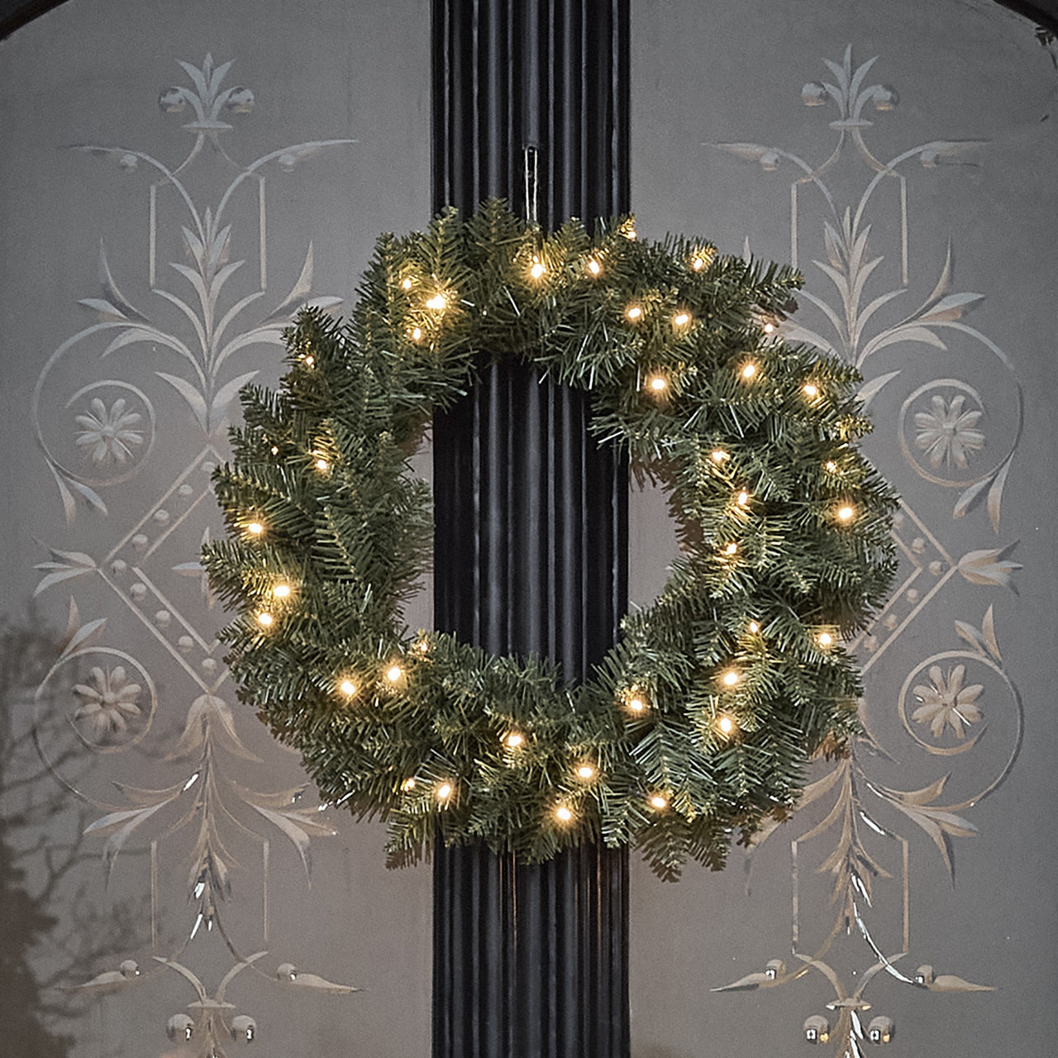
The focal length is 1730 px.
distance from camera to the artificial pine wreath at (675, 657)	1.27 m
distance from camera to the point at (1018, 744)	1.38 m
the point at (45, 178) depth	1.40 m
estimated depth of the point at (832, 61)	1.40 m
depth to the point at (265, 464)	1.28 m
